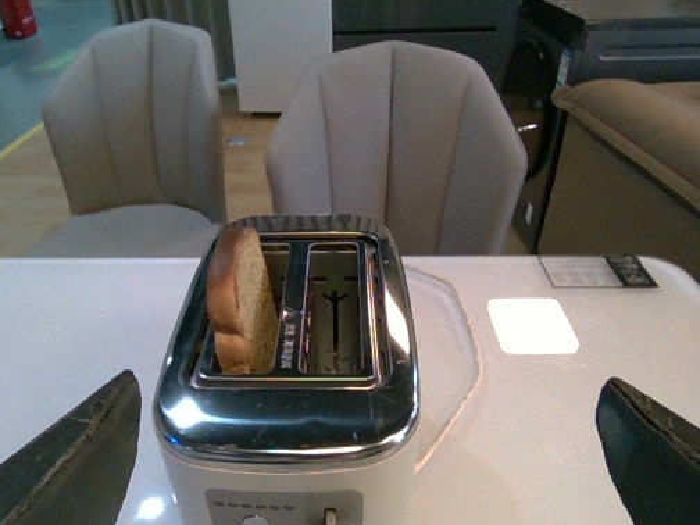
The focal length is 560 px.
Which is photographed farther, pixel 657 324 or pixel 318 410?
pixel 657 324

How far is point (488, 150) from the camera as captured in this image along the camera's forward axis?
1.064 metres

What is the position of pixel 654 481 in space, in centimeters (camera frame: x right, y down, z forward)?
(4.7, 3.4, 8.6)

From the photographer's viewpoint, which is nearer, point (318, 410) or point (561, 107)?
point (318, 410)

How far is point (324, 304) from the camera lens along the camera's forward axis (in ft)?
1.513

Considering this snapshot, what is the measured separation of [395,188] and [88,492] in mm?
1117

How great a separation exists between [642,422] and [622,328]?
628 mm

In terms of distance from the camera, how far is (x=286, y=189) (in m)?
1.043

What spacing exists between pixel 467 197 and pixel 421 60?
0.283 meters

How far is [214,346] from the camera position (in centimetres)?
33.4

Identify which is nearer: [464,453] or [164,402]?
[164,402]

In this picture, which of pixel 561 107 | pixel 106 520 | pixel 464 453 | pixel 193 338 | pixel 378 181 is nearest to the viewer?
pixel 106 520

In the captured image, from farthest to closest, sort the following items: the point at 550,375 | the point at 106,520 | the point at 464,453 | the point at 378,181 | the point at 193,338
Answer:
the point at 378,181 > the point at 550,375 > the point at 464,453 > the point at 193,338 > the point at 106,520

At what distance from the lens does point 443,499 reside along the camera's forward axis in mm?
460

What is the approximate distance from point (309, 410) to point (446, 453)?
25.3cm

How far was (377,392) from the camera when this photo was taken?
300mm

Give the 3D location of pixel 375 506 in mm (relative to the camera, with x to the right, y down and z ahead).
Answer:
(14, 130, 293)

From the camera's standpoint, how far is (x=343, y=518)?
0.956ft

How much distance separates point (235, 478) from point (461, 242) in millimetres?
942

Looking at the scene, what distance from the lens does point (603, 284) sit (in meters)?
0.721

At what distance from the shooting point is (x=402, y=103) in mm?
1106

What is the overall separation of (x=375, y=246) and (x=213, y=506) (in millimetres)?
221

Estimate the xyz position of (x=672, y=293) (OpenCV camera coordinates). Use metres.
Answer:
(0.407, 0.040, 0.713)
